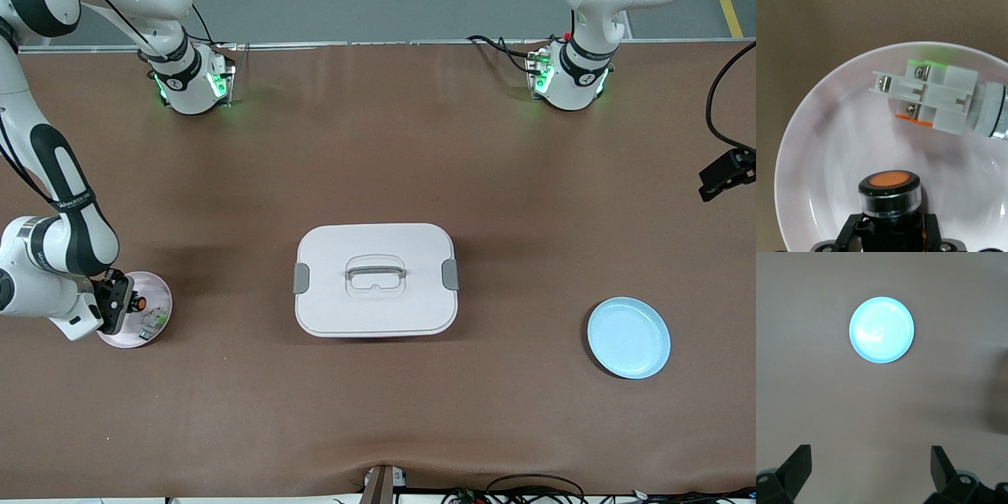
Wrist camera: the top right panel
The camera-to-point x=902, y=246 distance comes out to 12.9 cm.
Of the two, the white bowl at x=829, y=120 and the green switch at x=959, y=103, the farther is the white bowl.
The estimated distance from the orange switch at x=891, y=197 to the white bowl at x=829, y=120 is 6.8 cm.
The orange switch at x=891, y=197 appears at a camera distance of 12.6 cm.
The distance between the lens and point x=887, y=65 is 13.9 cm.
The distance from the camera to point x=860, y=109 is 16.1 cm.
